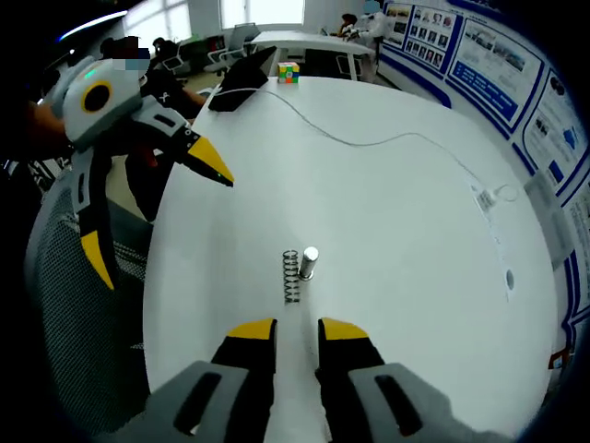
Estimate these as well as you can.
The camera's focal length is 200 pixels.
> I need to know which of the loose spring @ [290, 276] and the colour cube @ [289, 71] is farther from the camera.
The colour cube
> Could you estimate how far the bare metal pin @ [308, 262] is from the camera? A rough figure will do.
Approximately 6 inches
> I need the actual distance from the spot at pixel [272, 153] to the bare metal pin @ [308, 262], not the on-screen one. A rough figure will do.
Approximately 8 inches
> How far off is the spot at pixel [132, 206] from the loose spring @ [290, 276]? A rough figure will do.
Approximately 60 inches
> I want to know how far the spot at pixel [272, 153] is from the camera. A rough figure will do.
Approximately 11 inches
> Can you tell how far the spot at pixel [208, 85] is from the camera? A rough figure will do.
Approximately 76 inches
